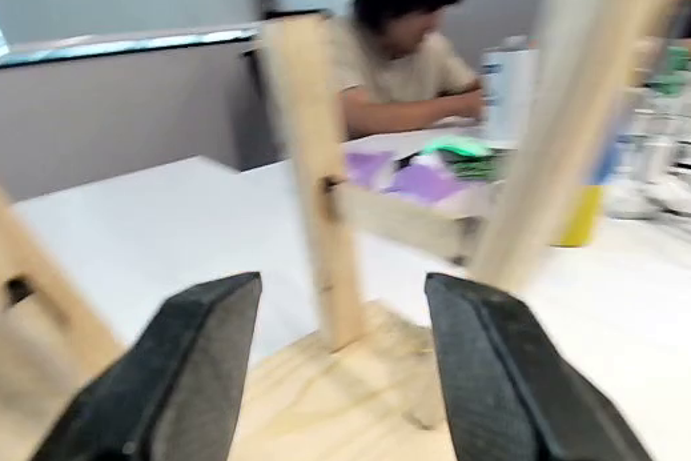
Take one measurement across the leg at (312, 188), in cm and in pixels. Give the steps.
Actual span ~ 22.6 cm
Edges: (292, 16), (331, 349)
Span in pixels = sqrt((331 - 292)**2 + (349 - 16)**2) = 335 px
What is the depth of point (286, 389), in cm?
29.8
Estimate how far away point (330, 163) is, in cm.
23.4
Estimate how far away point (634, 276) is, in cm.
39.4
